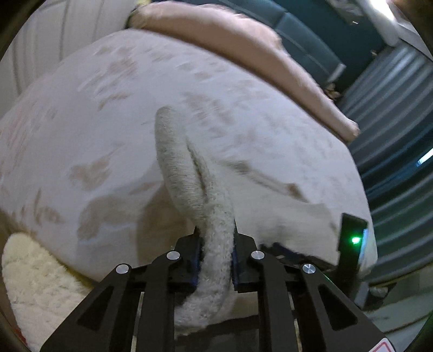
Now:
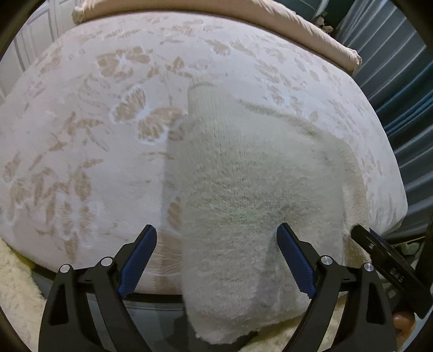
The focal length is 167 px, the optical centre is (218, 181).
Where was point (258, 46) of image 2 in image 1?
[291, 122]
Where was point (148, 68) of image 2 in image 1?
[231, 130]
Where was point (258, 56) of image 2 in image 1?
[292, 135]
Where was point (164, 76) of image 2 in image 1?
[245, 145]
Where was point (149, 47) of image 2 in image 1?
[225, 104]
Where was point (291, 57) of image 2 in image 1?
[310, 134]
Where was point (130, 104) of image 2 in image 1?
[229, 165]
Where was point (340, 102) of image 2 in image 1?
[337, 176]
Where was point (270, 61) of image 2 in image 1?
[299, 140]
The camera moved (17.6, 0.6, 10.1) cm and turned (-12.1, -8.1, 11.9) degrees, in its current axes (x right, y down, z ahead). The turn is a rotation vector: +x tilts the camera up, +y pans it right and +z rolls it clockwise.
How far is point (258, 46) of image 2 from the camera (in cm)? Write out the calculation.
In image 1: (291, 122)
Lens distortion: too large to triangulate
Estimated depth ~ 37.7 cm
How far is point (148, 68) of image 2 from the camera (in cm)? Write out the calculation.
In image 1: (231, 130)
Lens distortion: too large to triangulate
Estimated depth ~ 23.3 cm
